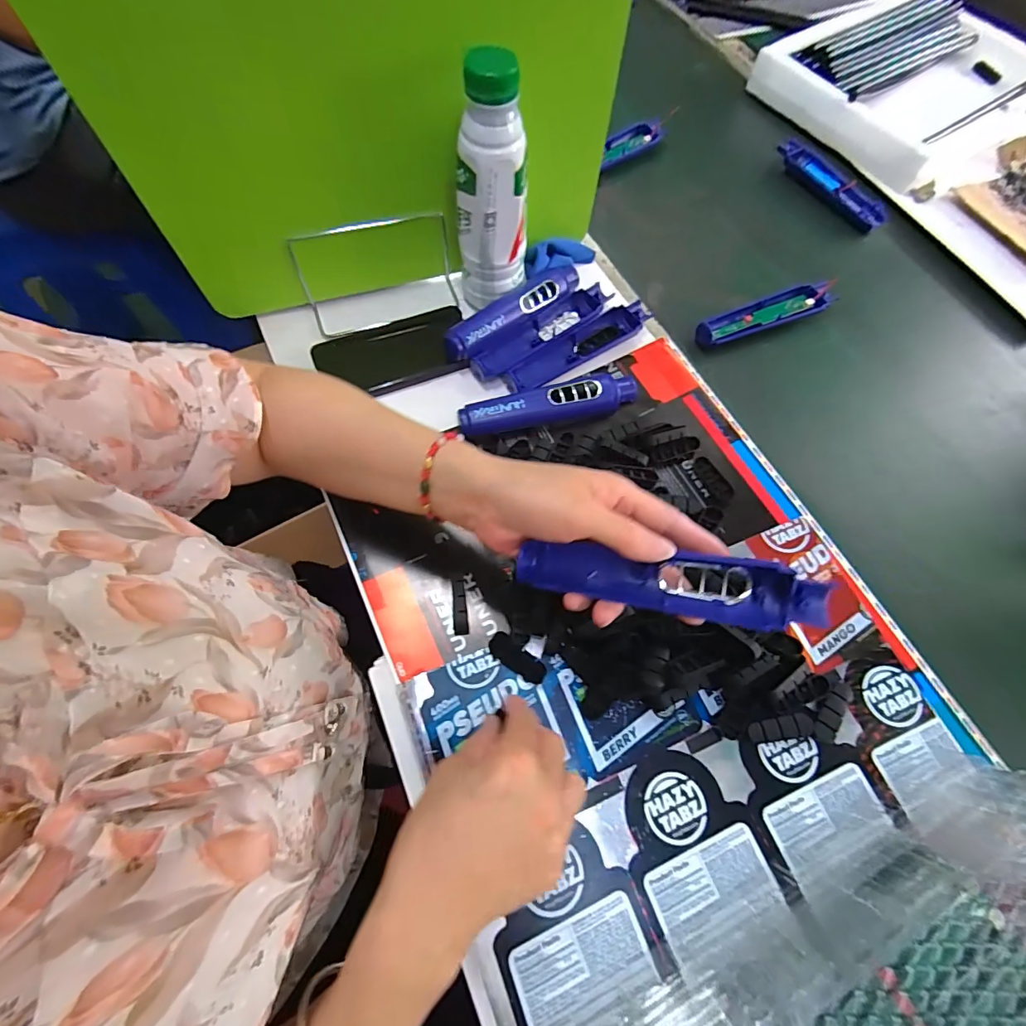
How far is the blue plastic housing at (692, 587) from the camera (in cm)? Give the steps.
Opposite edges: (515, 566), (828, 603)
Physical size ≈ 18.5 cm
Size in pixels = √((828 - 515)² + (603 - 566)²) = 315 px
Focal length ≈ 460 px
Distance from the camera = focal length · physical size / size in pixels = 460 · 18.5 / 315 = 27.0 cm
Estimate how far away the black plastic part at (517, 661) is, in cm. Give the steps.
Opposite edges: (491, 638), (543, 681)
Physical size ≈ 5.0 cm
Size in pixels = √((543 - 491)² + (681 - 638)²) = 67 px
Distance from the camera = focal length · physical size / size in pixels = 460 · 5.0 / 67 = 34.3 cm
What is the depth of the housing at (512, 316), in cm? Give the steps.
Opposite edges: (448, 352), (577, 273)
Physical size ≈ 15.6 cm
Size in pixels = √((577 - 448)² + (352 - 273)²) = 151 px
Distance from the camera = focal length · physical size / size in pixels = 460 · 15.6 / 151 = 47.5 cm
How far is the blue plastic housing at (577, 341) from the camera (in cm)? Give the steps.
Opposite edges: (506, 387), (645, 310)
Physical size ≈ 16.1 cm
Size in pixels = √((645 - 506)² + (387 - 310)²) = 159 px
Distance from the camera = focal length · physical size / size in pixels = 460 · 16.1 / 159 = 46.6 cm
